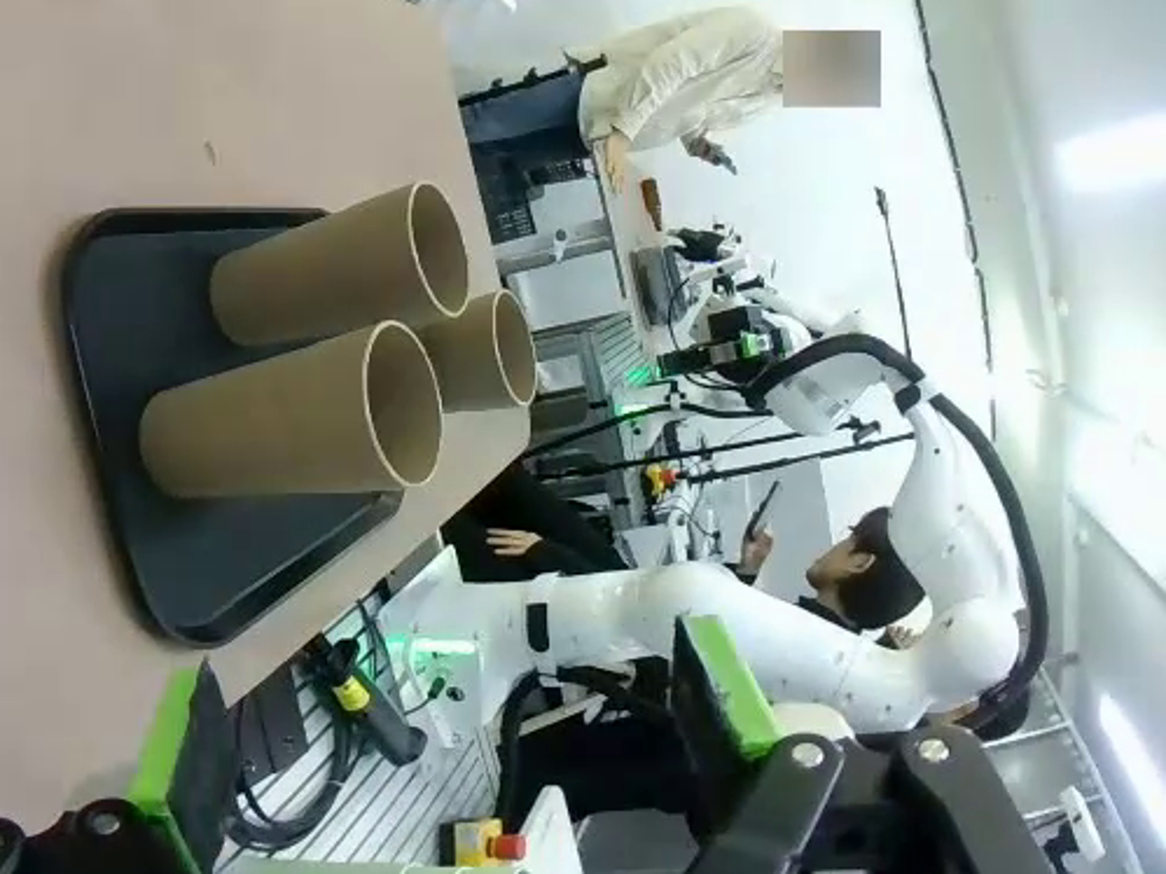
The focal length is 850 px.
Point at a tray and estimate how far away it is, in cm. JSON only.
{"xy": [206, 564], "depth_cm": 48.8}
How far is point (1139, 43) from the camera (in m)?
1.969
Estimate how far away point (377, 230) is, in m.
0.483
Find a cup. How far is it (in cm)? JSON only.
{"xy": [384, 260], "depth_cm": 48.5}
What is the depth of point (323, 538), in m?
0.609
